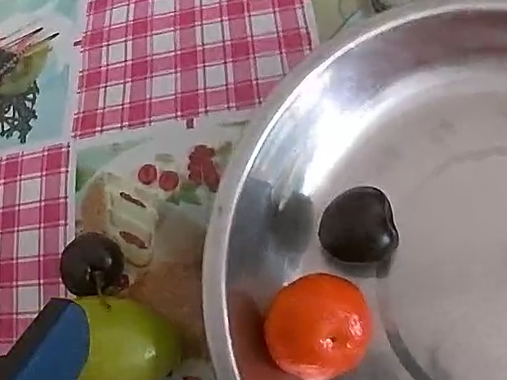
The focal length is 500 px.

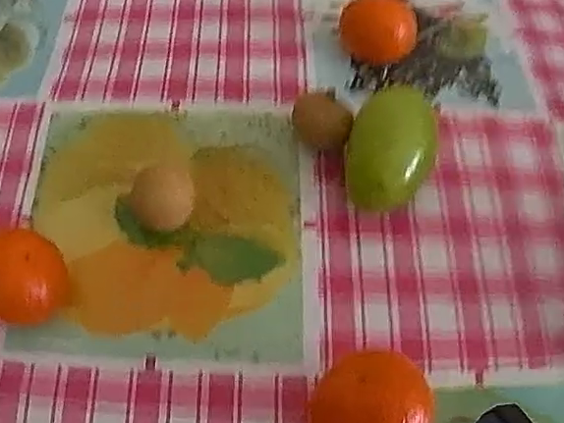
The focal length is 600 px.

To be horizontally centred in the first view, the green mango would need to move right.
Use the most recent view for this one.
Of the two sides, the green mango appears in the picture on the right.
